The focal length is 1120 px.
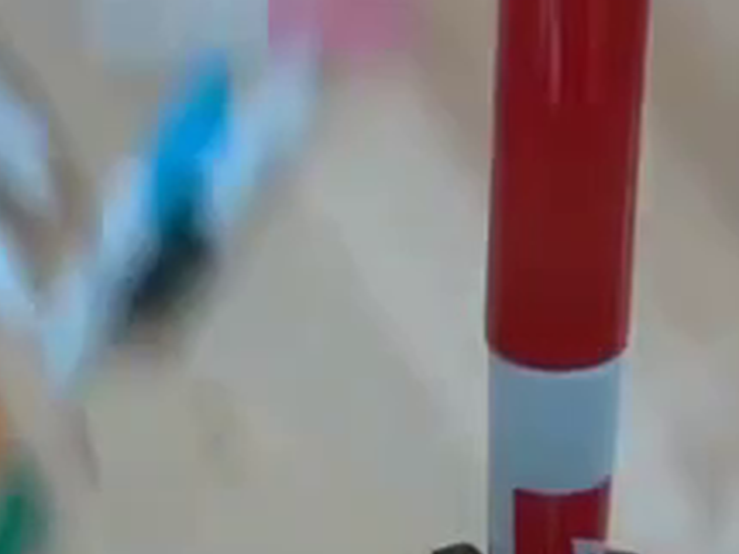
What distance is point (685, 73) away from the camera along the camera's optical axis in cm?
30.2

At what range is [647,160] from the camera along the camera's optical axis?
294 millimetres

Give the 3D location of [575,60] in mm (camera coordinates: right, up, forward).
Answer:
(14, 14, 76)

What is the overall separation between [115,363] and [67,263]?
3.0 centimetres

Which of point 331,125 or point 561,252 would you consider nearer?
point 561,252

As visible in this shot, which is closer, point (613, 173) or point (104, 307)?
point (613, 173)

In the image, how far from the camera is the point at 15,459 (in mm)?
273

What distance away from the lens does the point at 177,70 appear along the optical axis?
0.311m

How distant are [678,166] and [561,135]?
226 mm

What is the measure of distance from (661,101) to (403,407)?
109mm

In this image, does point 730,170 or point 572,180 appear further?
point 730,170

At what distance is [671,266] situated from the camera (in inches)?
11.11

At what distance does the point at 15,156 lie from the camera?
29.6 centimetres

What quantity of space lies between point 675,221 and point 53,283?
16.0 cm

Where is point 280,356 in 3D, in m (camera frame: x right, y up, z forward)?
(-0.022, -0.020, 0.279)

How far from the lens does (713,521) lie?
0.258 m

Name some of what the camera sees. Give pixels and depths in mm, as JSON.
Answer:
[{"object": "slim red-and-white marker", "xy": [561, 153], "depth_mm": 78}]

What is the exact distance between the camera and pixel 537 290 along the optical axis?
8.2cm
